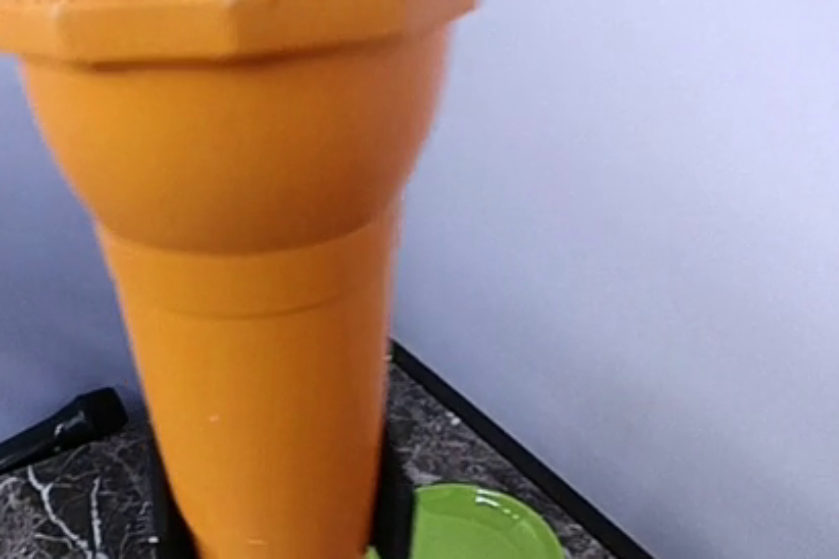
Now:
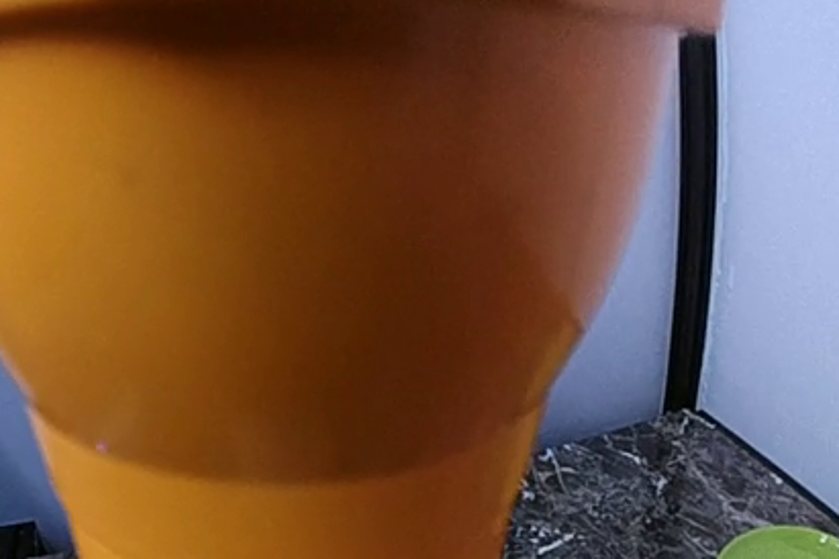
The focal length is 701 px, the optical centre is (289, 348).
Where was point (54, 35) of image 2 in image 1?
moved
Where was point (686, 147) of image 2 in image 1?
hidden
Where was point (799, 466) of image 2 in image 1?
[484, 400]
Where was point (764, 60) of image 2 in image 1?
out of view
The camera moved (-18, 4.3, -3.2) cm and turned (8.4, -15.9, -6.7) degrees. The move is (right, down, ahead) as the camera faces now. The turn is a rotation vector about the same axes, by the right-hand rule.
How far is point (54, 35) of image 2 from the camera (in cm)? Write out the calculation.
Match in image 1: it moved, so can't triangulate
Estimated depth ≈ 3.2 cm
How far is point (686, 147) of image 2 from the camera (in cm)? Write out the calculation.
Match in image 1: hidden, so can't triangulate
Estimated depth ≈ 62.0 cm
